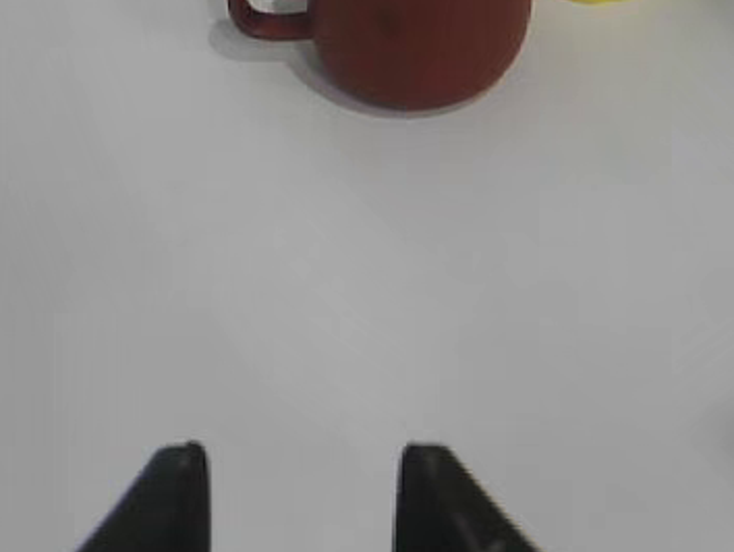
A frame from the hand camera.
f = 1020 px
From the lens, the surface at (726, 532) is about two hundred ninety-eight millimetres away.
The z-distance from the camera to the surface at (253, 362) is three hundred thirty-eight millimetres.
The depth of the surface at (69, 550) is two hundred ninety-nine millimetres.
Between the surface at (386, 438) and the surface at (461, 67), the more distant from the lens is the surface at (461, 67).
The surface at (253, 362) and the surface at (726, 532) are one hundred forty-nine millimetres apart.
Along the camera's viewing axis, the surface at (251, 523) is three hundred three millimetres out.
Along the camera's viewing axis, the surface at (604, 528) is three hundred millimetres out.
